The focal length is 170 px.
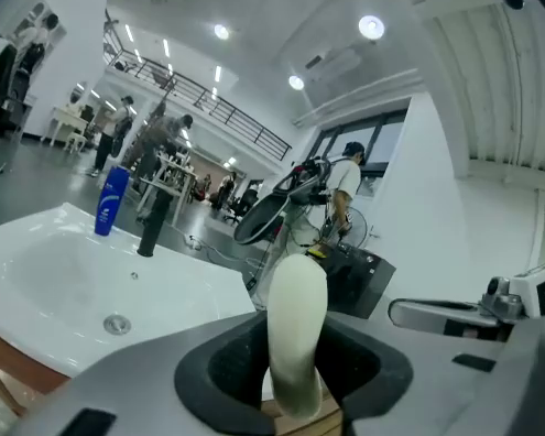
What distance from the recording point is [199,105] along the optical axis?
5024 millimetres

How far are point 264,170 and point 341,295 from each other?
5.868m

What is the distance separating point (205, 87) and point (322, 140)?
4515 millimetres

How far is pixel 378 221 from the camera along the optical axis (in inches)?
90.50

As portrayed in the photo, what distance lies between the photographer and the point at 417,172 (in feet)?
6.604

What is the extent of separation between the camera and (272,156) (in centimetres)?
614.5

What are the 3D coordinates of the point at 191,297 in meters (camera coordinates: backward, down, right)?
(-0.362, 0.190, -0.201)

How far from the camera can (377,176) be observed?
3031mm

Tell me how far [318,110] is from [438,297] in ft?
19.832

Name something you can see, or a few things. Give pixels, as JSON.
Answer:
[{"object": "soap", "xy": [297, 328]}]

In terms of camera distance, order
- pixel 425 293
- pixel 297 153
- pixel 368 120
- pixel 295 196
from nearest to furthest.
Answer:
pixel 295 196
pixel 425 293
pixel 368 120
pixel 297 153

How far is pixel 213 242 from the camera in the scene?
90.61 inches

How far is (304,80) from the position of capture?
4.571m

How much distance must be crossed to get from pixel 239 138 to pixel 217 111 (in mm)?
1268

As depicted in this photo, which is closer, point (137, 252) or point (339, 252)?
point (137, 252)

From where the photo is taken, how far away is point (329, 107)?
15.467ft

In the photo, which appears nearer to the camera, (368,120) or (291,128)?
(368,120)

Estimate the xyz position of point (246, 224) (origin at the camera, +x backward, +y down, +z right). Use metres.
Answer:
(-1.144, 0.041, -0.182)
